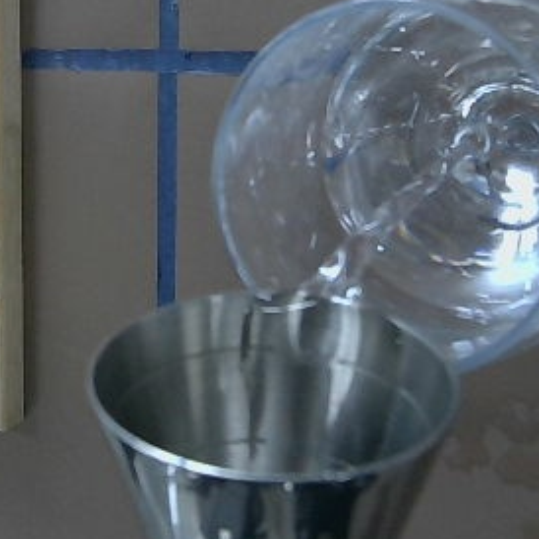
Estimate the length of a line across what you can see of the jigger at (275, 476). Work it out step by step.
Actual size ≈ 5.2 cm
Edge pixels: (126, 476), (423, 476)
Apparent size = 423 − 126 = 297 px
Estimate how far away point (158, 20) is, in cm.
39.7
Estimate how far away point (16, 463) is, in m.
0.482
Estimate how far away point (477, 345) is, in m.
0.179
